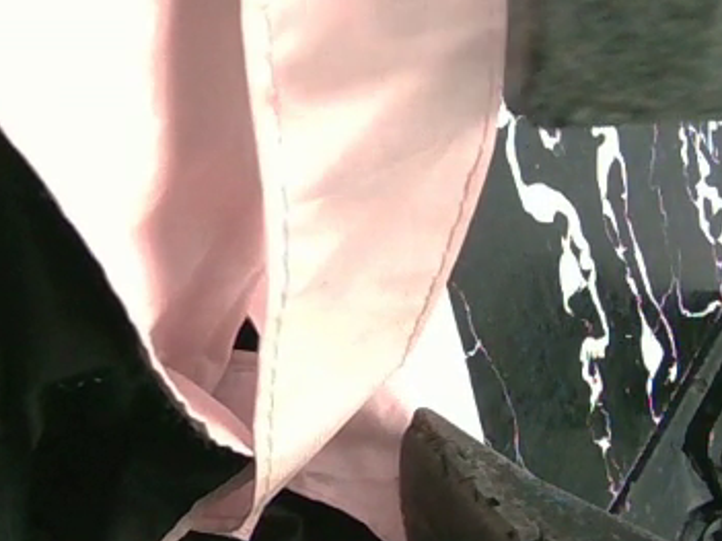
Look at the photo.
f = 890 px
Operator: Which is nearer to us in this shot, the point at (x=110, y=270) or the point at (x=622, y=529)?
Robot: The point at (x=622, y=529).
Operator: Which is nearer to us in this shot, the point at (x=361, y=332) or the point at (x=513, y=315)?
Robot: The point at (x=361, y=332).
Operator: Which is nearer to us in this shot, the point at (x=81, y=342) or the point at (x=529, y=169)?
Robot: The point at (x=81, y=342).
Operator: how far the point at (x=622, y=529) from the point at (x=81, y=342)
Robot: 84 mm.
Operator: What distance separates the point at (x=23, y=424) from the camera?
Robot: 136 mm.
